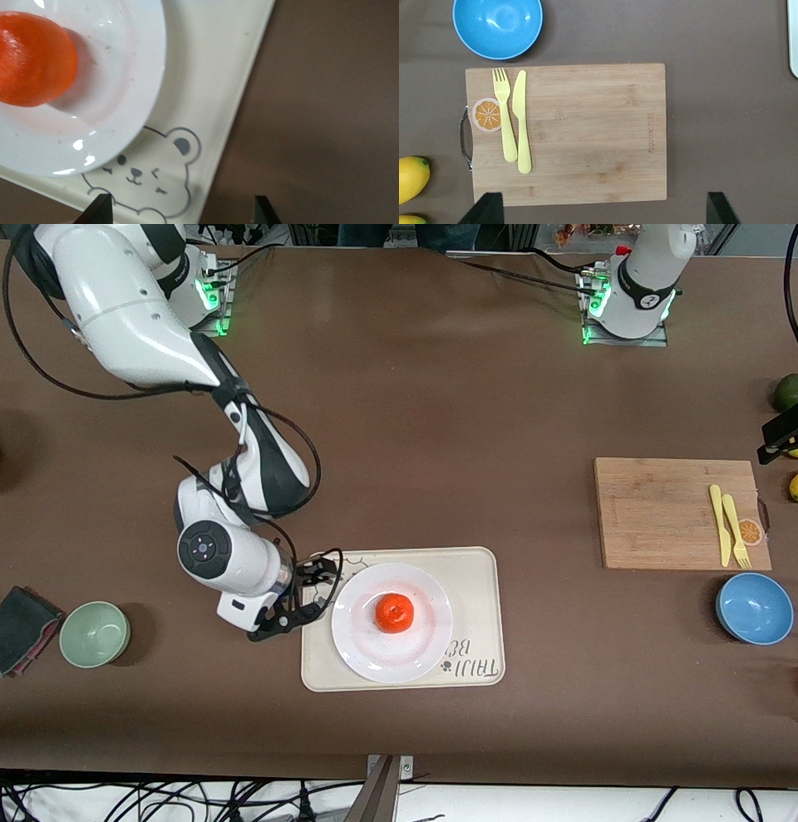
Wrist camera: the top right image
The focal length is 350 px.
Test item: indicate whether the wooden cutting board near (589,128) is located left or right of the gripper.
Left, judging by the image.
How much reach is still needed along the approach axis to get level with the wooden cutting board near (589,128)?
It's 16.0 inches.
